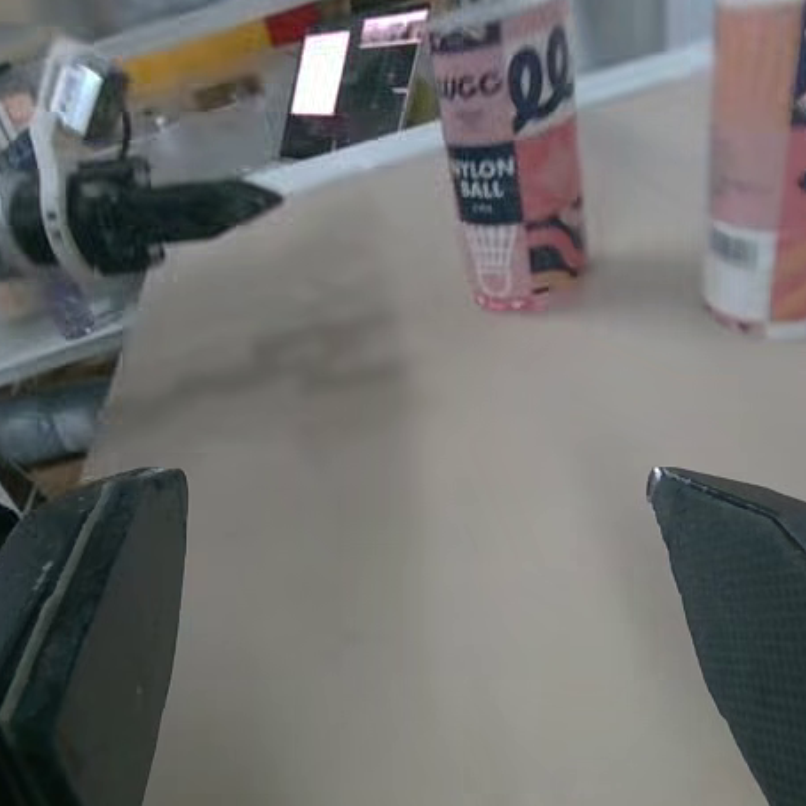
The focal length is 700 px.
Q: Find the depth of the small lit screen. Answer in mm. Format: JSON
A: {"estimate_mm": 934}
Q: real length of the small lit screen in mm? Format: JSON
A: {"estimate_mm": 116}
